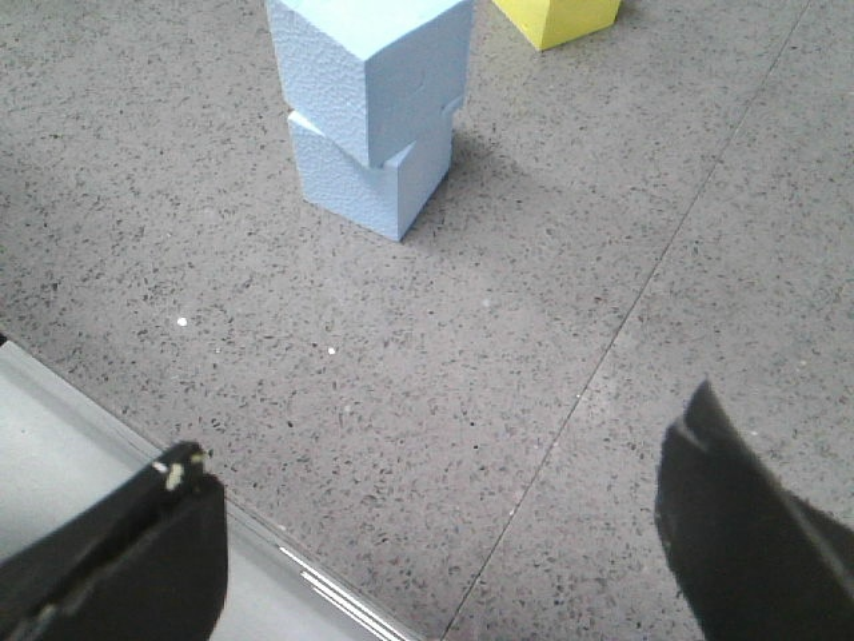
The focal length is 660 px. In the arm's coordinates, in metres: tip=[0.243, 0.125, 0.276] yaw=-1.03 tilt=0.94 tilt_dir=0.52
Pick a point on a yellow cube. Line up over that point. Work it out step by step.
Yellow cube: pixel (550, 23)
Where the gripper would land: (426, 623)
Offset right in the picture ≈ 0.079 m
Offset up in the picture ≈ 0.330 m
Picture right, in the arm's axes = (cos(yaw), sin(yaw)) = (cos(-1.03), sin(-1.03)) = (0.515, -0.857)
Picture up, in the arm's axes = (-sin(yaw), cos(yaw)) = (0.857, 0.515)
Move = offset right × picture right + offset up × picture up = 0.079 × (0.515, -0.857) + 0.330 × (0.857, 0.515) = (0.323, 0.102) m
Target = tip + move = (0.243, 0.125) + (0.323, 0.102) = (0.566, 0.227) m
Length of the move = √(0.323² + 0.102²) = 0.339 m
Lined up to begin with (within 0.02 m)? 0.339 ≥ 0.02, so no
